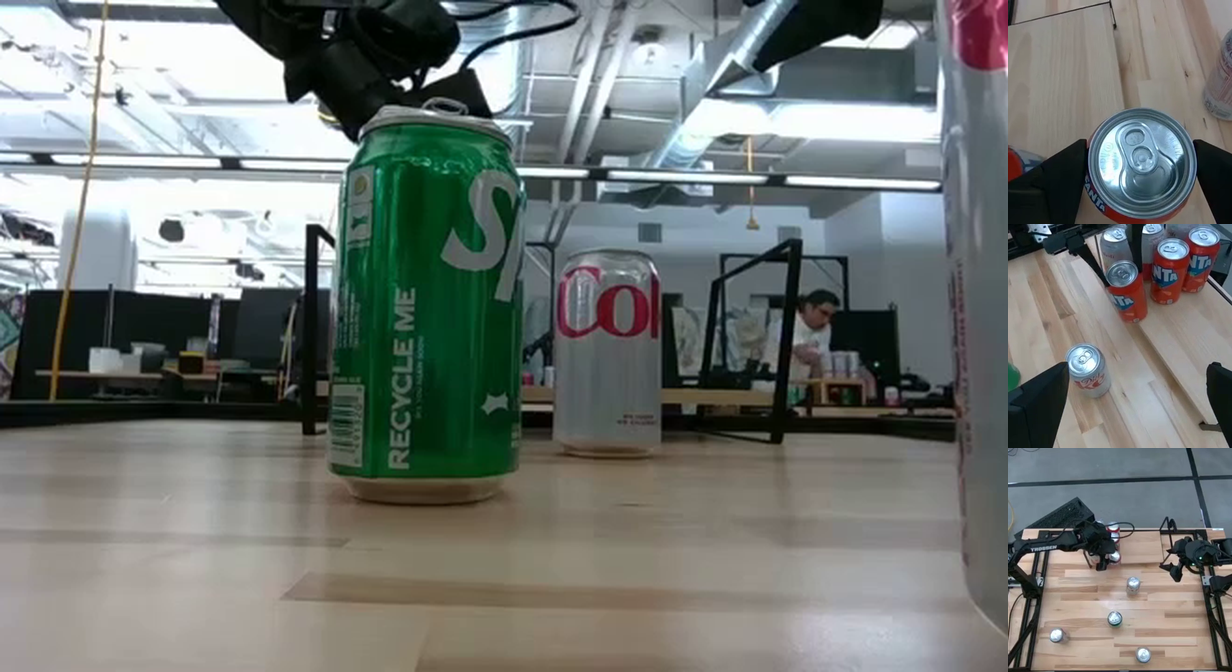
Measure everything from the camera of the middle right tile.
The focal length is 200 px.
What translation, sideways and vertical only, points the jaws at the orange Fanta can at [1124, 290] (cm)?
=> 0.5 centimetres left, 1.1 centimetres up
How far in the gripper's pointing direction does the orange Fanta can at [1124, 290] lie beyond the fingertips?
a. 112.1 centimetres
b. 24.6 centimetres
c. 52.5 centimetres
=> b.
